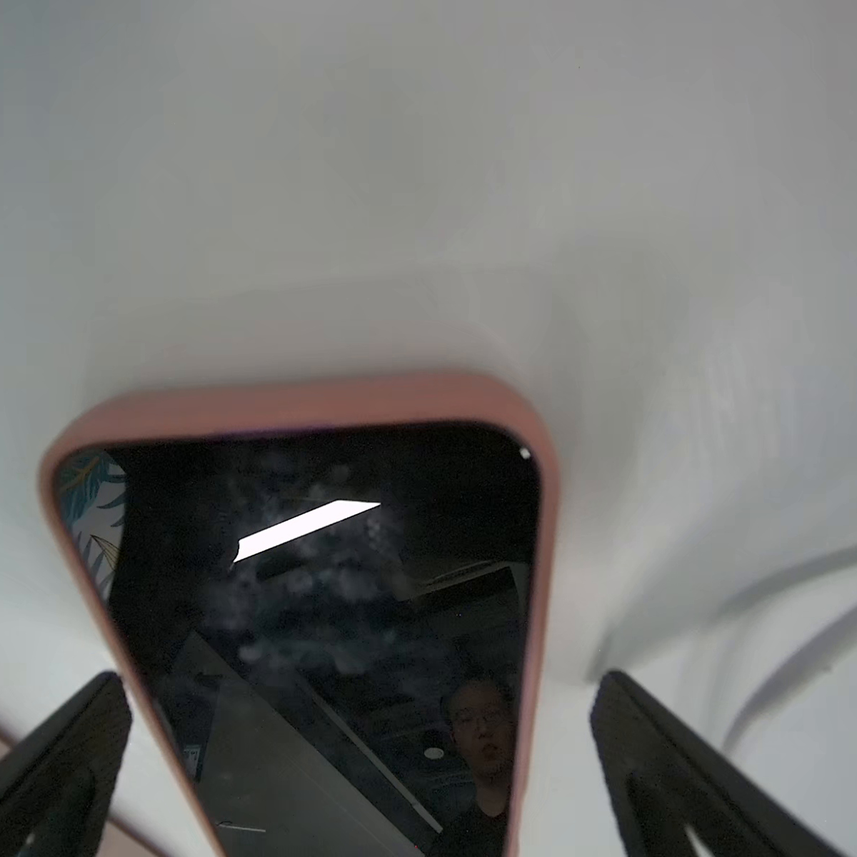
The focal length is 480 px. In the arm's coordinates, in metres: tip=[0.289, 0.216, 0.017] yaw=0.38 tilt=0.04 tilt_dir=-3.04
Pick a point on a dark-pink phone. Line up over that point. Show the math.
Dark-pink phone: pixel (321, 594)
Where the gripper would land: (361, 696)
Offset right in the image ≈ -0.007 m
Offset up in the image ≈ 0.026 m
Image right, in the arm's axes = (cos(yaw), sin(yaw)) = (cos(0.38), sin(0.38)) = (0.929, 0.371)
Image up, in the arm's axes = (-sin(yaw), cos(yaw)) = (-0.371, 0.929)
Move = offset right · image right + offset up · image up = -0.007 · (0.929, 0.371) + 0.026 · (-0.371, 0.929) = (-0.016, 0.022) m
Target = tip + move = (0.289, 0.216) + (-0.016, 0.022) = (0.273, 0.238) m
Length of the move = √((-0.016)² + 0.022²) = 0.027 m
Already lined up (within 0.02 m)? 0.027 ≥ 0.02, so no
